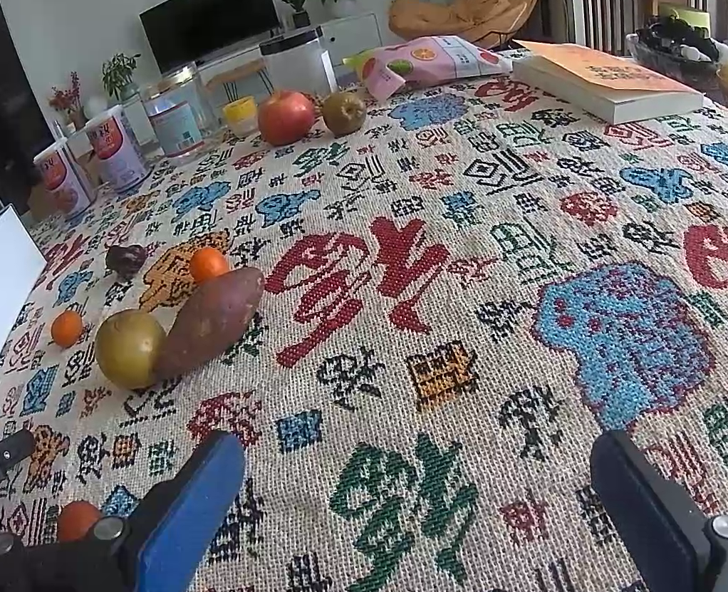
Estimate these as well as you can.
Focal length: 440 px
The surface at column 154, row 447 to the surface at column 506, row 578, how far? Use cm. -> about 19.5 centimeters
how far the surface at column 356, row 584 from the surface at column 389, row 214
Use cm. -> about 25.0 centimeters
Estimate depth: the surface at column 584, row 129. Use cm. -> about 35.8 centimeters
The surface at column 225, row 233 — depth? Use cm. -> about 37.4 centimeters
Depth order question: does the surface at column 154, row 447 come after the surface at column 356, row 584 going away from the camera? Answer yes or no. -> yes
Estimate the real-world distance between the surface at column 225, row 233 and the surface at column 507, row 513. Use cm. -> about 31.9 centimeters
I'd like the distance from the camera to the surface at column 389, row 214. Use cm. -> about 32.4 centimeters
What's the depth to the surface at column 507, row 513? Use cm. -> about 15.0 centimeters
